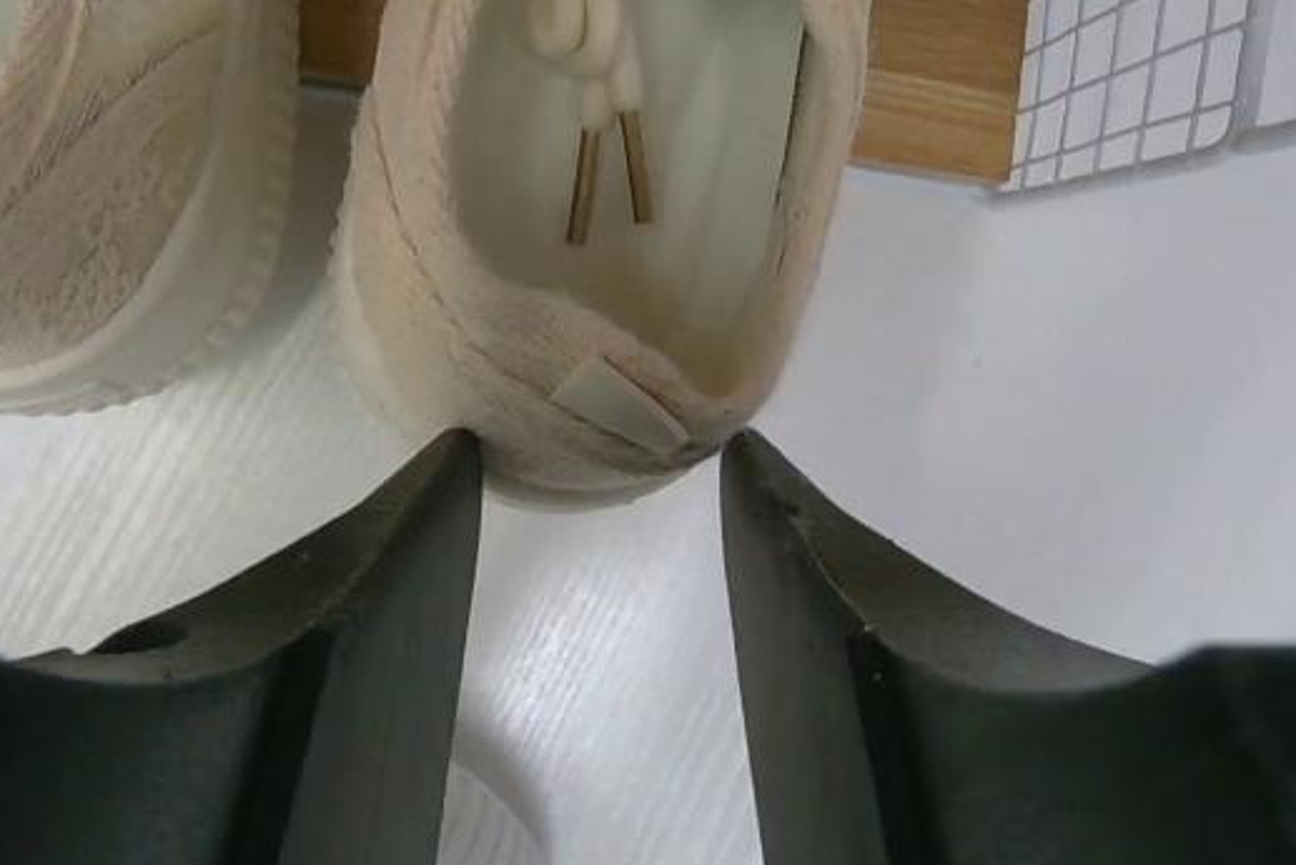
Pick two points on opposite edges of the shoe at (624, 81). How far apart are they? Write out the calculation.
Real size ~ 6.3 cm
Opposite edges: (382, 38), (853, 122)
Size in the image = sqrt((853 - 382)**2 + (122 - 38)**2) = 478 px
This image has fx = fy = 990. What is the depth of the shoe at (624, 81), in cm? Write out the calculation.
Distance from the camera = focal length * real size / size in the image = 990 * 6.3 / 478 = 13.0 cm
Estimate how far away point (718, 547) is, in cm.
22.1
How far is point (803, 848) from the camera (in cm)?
8.3
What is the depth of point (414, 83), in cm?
12.1
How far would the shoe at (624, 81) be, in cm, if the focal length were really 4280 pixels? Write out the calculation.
Distance from the camera = focal length * real size / size in the image = 4280 * 6.3 / 478 = 56.4 cm
